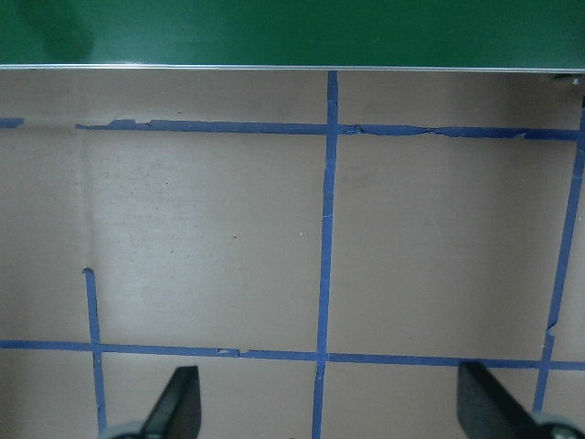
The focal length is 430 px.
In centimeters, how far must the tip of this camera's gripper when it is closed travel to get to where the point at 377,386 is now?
34.0

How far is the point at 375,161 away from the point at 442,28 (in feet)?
0.433

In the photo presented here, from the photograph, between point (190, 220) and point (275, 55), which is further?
point (190, 220)

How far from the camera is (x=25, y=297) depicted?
1.500ft

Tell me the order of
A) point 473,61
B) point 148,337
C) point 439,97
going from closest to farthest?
point 473,61 → point 439,97 → point 148,337

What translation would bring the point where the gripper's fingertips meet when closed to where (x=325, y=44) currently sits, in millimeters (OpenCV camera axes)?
(12, -192, 165)

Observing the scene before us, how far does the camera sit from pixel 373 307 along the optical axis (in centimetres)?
44.7

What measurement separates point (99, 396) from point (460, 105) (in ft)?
1.620

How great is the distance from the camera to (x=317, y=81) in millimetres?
400

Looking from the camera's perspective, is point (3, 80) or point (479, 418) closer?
point (479, 418)

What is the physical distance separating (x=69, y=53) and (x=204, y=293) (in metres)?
0.252

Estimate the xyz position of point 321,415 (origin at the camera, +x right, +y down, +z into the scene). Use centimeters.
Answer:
(3.0, 22.0, 47.6)

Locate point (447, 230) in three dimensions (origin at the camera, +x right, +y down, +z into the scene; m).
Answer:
(0.153, 0.010, 0.426)

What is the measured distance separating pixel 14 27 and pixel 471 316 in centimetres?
49.2

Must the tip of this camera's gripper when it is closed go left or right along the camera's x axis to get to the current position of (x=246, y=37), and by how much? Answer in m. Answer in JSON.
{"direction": "left", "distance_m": 0.049}

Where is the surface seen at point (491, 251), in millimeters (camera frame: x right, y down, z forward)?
(199, 32, 429)

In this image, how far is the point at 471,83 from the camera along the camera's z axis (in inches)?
15.59

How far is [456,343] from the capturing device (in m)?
0.452

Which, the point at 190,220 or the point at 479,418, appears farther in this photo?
the point at 190,220

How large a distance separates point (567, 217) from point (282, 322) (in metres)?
0.306

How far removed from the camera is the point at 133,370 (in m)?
0.472

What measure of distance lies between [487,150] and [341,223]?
6.16 inches

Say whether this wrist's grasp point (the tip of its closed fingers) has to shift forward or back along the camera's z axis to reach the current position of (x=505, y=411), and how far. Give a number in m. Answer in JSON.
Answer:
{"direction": "back", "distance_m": 0.048}

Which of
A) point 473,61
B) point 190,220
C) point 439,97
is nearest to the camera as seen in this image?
point 473,61

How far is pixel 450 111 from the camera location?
0.402 m

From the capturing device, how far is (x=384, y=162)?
41.4 cm

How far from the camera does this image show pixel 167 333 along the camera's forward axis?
0.461 metres
